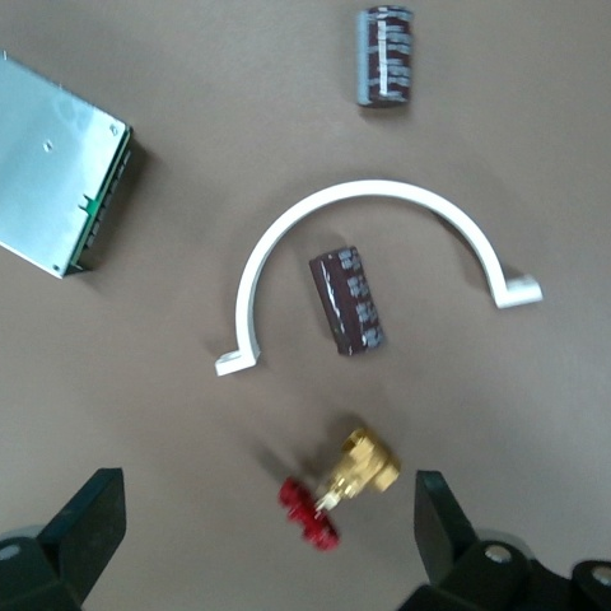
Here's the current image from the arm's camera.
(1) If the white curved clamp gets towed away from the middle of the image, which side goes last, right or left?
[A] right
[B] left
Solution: [B]
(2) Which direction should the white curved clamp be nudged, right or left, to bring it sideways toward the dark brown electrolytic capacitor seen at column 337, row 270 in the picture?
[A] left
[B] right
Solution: [A]
